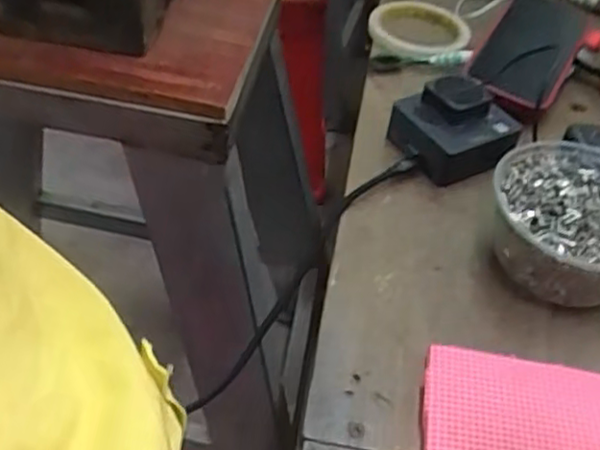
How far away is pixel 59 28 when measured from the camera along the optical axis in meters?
0.663

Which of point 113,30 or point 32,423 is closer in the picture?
point 32,423

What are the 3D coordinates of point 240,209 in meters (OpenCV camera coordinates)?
(-0.064, -0.016, 0.737)

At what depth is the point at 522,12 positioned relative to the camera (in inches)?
26.57

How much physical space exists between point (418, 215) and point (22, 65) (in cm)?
38.6

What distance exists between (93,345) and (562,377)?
25.3 centimetres

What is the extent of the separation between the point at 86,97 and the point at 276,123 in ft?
1.077

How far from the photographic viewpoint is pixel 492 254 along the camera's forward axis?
450 millimetres

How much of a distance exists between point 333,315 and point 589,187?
0.186 meters

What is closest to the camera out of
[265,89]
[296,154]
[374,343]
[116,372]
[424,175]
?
[116,372]

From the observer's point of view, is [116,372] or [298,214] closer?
[116,372]

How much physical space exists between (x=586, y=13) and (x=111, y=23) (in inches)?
19.63

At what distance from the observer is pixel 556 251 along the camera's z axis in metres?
0.388

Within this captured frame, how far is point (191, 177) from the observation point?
2.201 ft

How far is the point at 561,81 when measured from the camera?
1.945 feet

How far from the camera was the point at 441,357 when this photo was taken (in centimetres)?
37.9

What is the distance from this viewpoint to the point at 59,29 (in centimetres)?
66.6

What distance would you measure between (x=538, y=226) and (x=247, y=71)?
1.114 feet

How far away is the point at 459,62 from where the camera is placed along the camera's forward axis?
611mm

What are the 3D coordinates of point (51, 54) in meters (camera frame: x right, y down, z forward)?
(-0.230, -0.158, 0.641)

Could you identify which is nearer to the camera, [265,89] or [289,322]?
[265,89]

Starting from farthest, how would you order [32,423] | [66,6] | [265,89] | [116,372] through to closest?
[265,89]
[66,6]
[116,372]
[32,423]

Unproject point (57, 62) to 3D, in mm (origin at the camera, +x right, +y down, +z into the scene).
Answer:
(-223, -149, 638)
